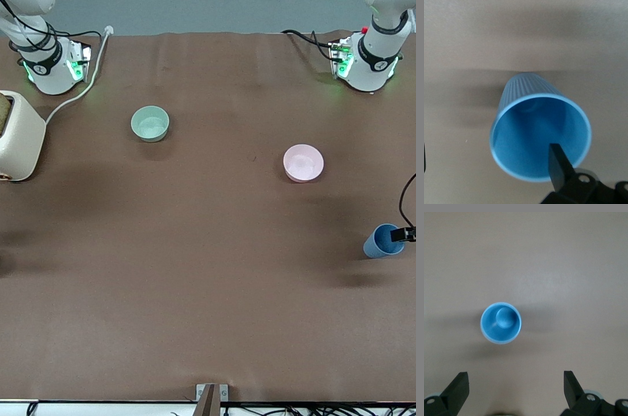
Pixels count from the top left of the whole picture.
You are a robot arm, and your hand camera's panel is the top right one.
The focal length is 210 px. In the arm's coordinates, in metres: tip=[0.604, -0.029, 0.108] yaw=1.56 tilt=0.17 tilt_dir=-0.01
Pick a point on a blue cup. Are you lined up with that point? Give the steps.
Blue cup: pixel (540, 131)
Where the gripper would land: (491, 101)
Error right in the picture ≈ 0.057 m
Error up in the picture ≈ -0.022 m
Picture right, in the arm's axes = (cos(yaw), sin(yaw)) = (cos(1.56), sin(1.56)) = (0.011, 1.000)
Picture up, in the arm's axes = (-sin(yaw), cos(yaw)) = (-1.000, 0.011)
Move = error right * picture right + error up * picture up = 0.057 * (0.011, 1.000) + (-0.022) * (-1.000, 0.011) = (0.023, 0.057) m
Goal = tip + move = (0.604, -0.029) + (0.023, 0.057) = (0.627, 0.028) m
Distance to move = sqrt(0.023^2 + 0.057^2) = 0.061 m
Lined up (within 0.02 m)? 0.061 >= 0.02, so no
